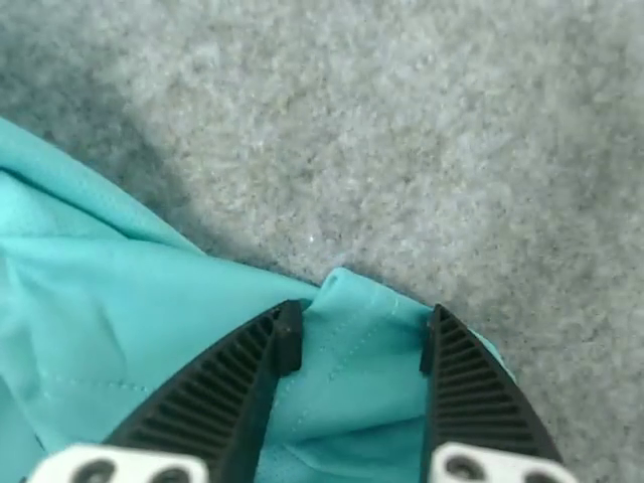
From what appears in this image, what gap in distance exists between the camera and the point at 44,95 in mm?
111

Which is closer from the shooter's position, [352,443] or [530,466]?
[530,466]

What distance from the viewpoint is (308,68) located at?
0.367ft

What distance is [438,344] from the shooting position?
0.107m

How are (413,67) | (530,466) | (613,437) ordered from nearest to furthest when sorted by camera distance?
(530,466)
(413,67)
(613,437)

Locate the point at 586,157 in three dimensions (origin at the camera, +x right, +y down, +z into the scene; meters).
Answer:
(0.066, -0.022, 0.118)

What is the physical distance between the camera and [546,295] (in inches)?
4.88

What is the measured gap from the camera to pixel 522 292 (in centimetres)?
12.4

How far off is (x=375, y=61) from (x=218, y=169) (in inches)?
1.87

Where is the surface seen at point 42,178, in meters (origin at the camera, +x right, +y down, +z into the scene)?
(-0.066, -0.014, 0.104)

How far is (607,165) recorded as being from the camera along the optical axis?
0.388 ft

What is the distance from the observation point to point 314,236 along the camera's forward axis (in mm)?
119

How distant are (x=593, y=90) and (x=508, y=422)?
0.278 ft

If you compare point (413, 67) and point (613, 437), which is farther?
point (613, 437)

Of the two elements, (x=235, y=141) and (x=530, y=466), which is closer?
(x=530, y=466)

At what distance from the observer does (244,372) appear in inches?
4.02

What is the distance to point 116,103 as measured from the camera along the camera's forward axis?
111mm

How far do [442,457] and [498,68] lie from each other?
0.297 ft

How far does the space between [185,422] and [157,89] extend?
0.077 m

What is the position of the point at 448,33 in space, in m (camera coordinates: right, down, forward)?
(0.029, -0.051, 0.112)

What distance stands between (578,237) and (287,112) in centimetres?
8.3

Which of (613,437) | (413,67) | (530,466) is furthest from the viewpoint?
(613,437)

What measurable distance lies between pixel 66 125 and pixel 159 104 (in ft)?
0.077
